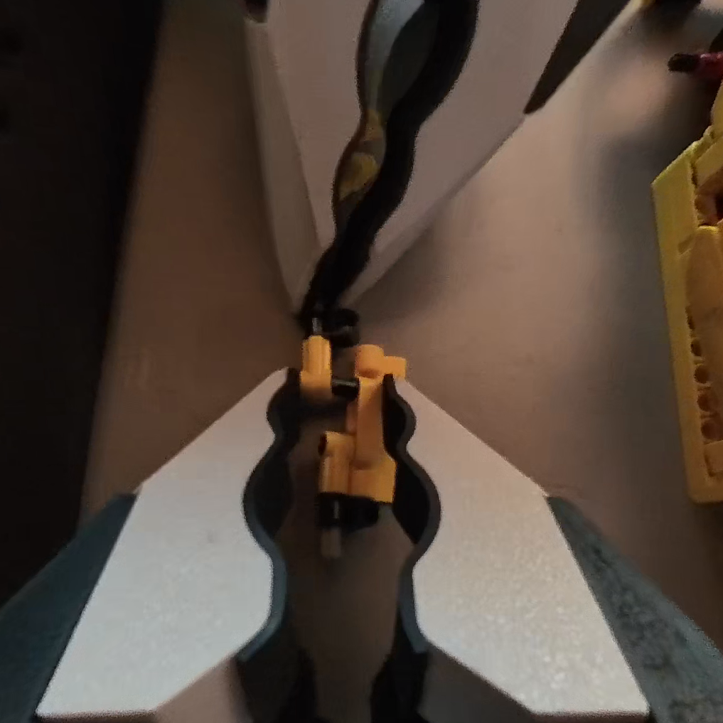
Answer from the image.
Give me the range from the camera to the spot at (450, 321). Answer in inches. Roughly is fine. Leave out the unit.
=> 7
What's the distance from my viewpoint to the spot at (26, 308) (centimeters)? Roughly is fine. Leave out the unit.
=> 13
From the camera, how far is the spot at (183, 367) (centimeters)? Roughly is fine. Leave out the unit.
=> 15
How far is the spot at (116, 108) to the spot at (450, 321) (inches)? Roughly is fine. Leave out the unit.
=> 4
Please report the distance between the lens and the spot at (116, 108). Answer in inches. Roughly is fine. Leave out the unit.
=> 6
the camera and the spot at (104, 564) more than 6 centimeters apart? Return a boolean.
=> true
